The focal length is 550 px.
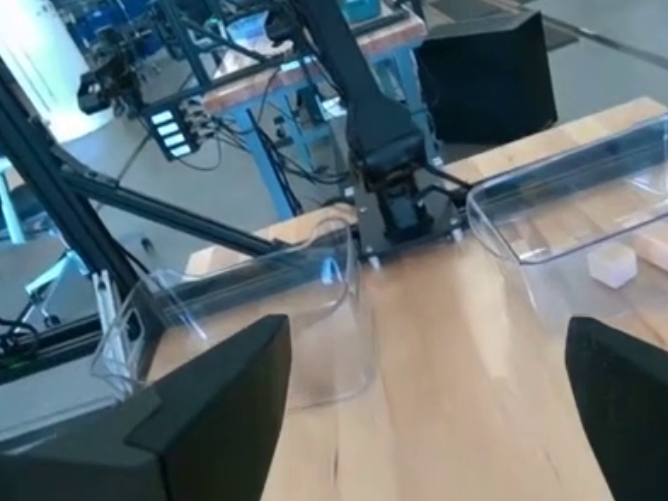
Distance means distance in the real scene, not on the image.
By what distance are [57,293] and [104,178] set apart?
247.3 centimetres

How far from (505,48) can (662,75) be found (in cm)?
100.1

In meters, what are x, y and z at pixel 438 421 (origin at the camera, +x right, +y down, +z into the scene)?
(0.087, 0.142, 0.449)

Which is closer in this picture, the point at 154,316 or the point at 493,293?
the point at 493,293

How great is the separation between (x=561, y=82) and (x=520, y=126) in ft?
2.66

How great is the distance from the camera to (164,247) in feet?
8.73

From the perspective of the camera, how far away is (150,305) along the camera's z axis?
672 mm

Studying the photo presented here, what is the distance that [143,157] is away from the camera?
3884mm

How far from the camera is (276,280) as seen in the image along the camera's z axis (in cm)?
69.4

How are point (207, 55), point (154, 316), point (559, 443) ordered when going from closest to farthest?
point (559, 443) → point (154, 316) → point (207, 55)

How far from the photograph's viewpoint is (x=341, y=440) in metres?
0.47

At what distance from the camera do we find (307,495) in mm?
437

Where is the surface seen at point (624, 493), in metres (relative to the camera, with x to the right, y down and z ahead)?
(0.046, 0.039, 0.083)

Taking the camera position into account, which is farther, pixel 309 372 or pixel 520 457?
pixel 309 372

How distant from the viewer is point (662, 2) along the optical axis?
138.24 inches

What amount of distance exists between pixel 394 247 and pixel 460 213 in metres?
0.09

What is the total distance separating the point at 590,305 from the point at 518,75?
6.823 feet

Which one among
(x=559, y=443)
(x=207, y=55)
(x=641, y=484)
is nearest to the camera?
(x=641, y=484)

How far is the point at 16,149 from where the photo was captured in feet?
1.97

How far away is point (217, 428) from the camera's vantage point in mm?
73

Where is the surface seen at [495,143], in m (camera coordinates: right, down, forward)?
(0.769, -0.507, 2.555)

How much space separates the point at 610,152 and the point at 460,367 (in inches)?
13.29

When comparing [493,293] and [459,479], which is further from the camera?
[493,293]
